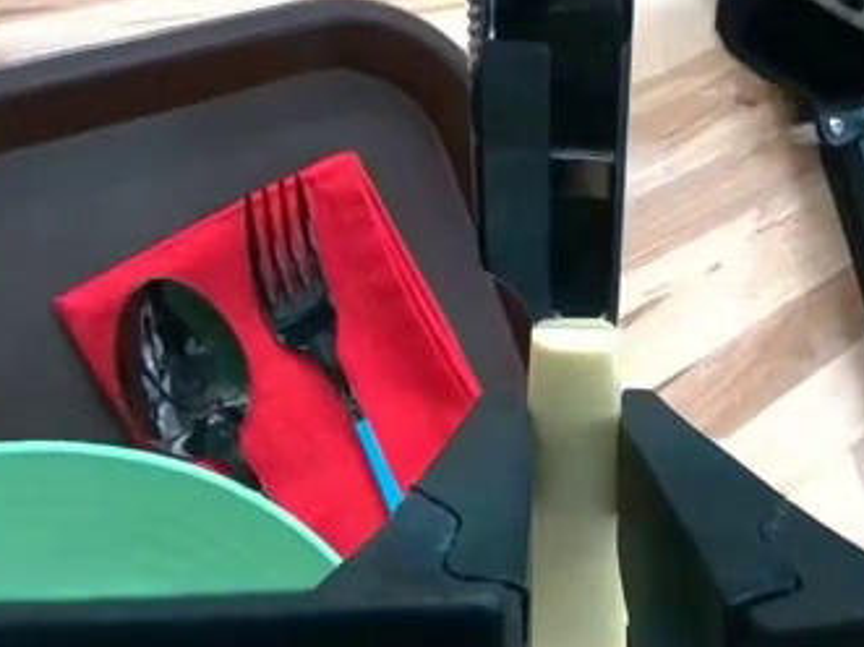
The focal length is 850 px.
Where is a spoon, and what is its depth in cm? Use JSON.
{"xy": [181, 376], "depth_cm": 26.1}
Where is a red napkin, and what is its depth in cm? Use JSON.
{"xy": [432, 345], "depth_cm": 32.7}
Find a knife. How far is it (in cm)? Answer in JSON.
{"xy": [554, 100], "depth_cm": 8.4}
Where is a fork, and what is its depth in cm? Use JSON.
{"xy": [293, 270], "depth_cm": 30.0}
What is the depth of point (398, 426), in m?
0.32
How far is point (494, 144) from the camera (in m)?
0.09
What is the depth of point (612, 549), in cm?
9.8
